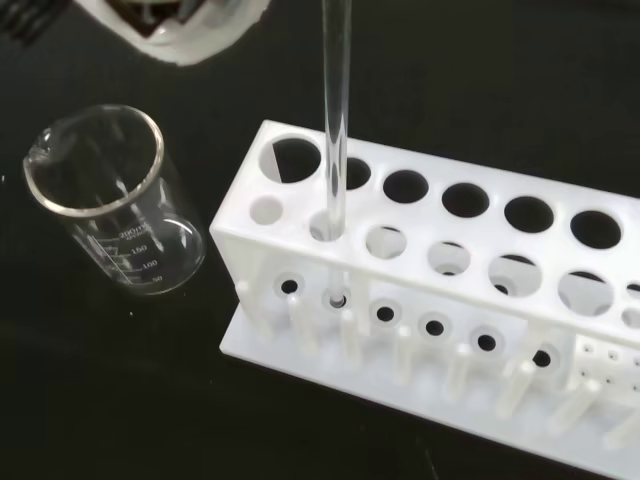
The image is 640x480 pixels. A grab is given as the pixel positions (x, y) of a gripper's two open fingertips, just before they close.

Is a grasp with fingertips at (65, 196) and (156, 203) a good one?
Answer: No

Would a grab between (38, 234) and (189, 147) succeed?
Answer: Yes

